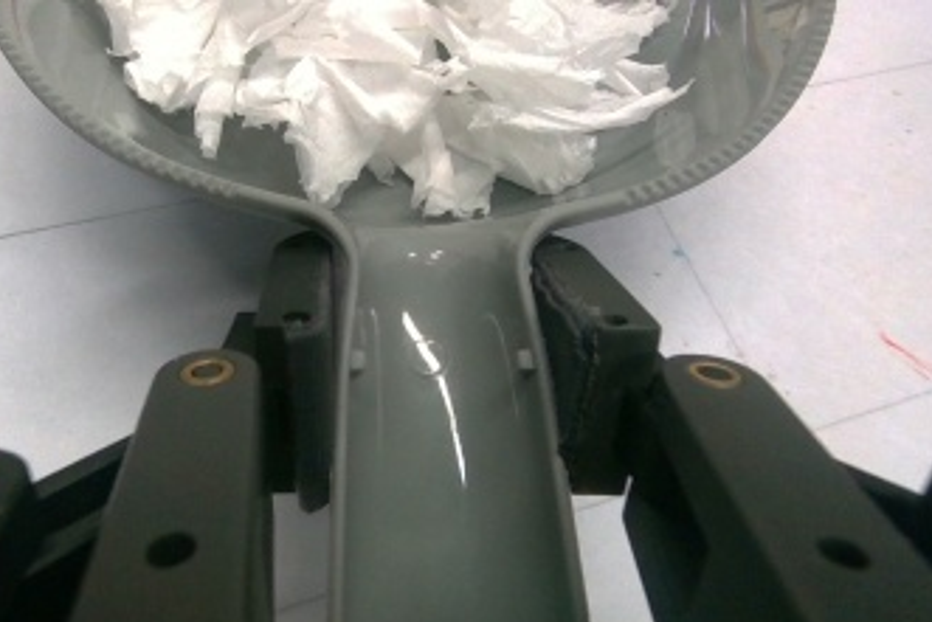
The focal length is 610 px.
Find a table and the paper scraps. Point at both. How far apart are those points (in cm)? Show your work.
Table: pixel (908, 353), depth ≈ 14.4 cm
Paper scraps: pixel (395, 85), depth ≈ 10.7 cm
Offset in the image plane ≈ 13.1 cm
Depth offset = 14.4 - 10.7 = 3.7 cm
Straight-line distance = √(offset in the image plane² + depth offset²) = √(13.1² + 3.7²) = 13.6 cm
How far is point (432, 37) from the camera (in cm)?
11.0
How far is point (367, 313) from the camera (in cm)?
9.2
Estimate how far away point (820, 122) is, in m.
0.173
